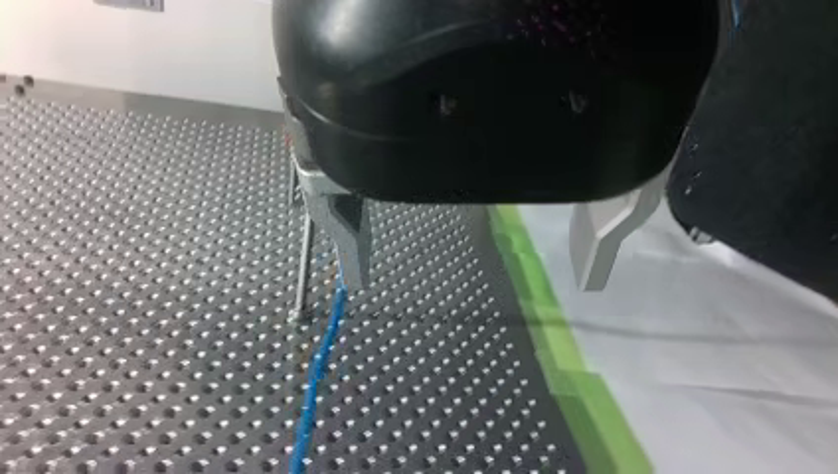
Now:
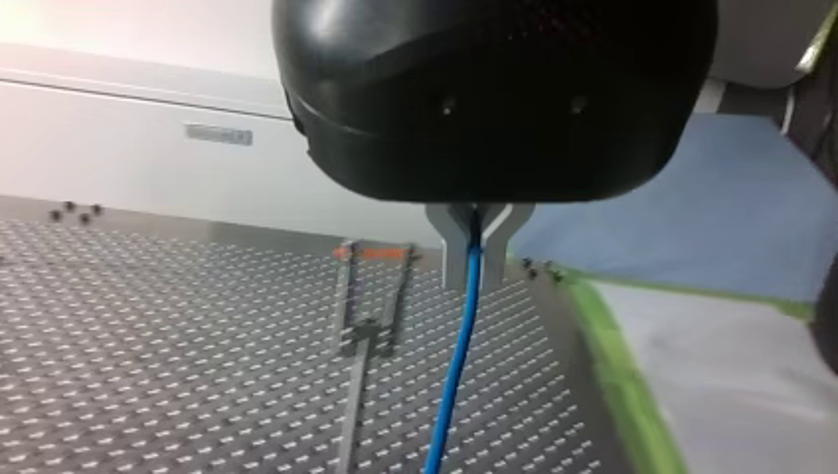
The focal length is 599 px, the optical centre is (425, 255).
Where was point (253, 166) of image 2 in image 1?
[168, 34]
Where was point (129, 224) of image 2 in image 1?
[64, 96]
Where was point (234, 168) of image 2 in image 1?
[147, 36]
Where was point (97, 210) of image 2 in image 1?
[30, 81]
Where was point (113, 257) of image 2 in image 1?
[59, 128]
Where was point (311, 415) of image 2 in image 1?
[261, 258]
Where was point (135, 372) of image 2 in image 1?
[107, 226]
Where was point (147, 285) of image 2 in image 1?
[97, 153]
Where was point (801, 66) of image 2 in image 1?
out of view
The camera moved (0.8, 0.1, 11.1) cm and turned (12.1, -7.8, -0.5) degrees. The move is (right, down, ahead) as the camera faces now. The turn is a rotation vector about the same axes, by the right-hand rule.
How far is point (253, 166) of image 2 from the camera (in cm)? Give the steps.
In image 1: (168, 34)
Lens distortion: small
Corrected for the turn = (168, 34) rotated by (-12.1, 7.8, 0.5) degrees = (272, 174)
Parallax in x = 272 - 253 = 19 px
Pixels from centre = 272 - 425 = -153 px
Depth = (focal length * move right - pixels from centre * move ahead) / parallax = (599 * 0.8 - (-153) * 11.1) / 19 = (479.2 - (-1698.3)) / 19 = 2177.5 / 19 = 114.6 cm
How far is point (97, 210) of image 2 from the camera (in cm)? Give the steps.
In image 1: (30, 81)
Lens distortion: small
Corrected for the turn = (30, 81) rotated by (-12.1, 7.8, 0.5) degrees = (150, 217)
Parallax in x = 150 - 97 = 53 px
Pixels from centre = 150 - 425 = -275 px
Depth = (focal length * move right - pixels from centre * move ahead) / parallax = (599 * 0.8 - (-275) * 11.1) / 53 = (479.2 - (-3052.5)) / 53 = 3531.7 / 53 = 66.6 cm
